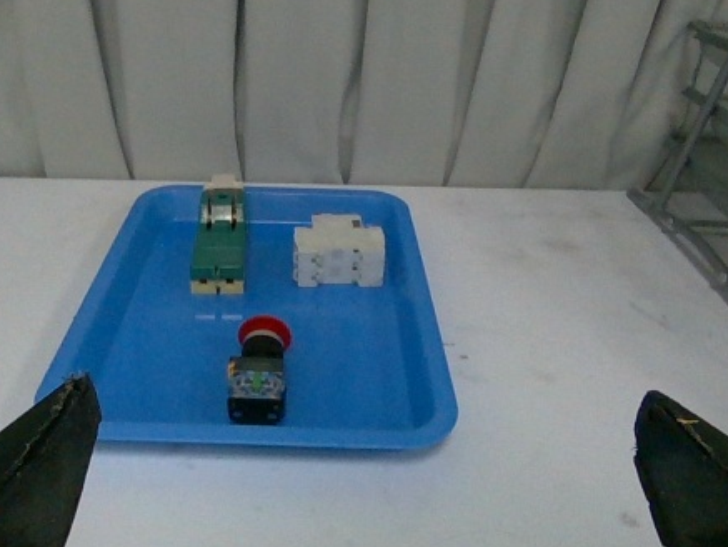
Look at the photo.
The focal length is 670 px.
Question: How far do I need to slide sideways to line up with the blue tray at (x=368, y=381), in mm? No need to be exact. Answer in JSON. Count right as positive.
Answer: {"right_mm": 44}

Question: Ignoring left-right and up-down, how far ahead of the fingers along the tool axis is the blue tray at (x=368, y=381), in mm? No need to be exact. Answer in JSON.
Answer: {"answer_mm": 286}

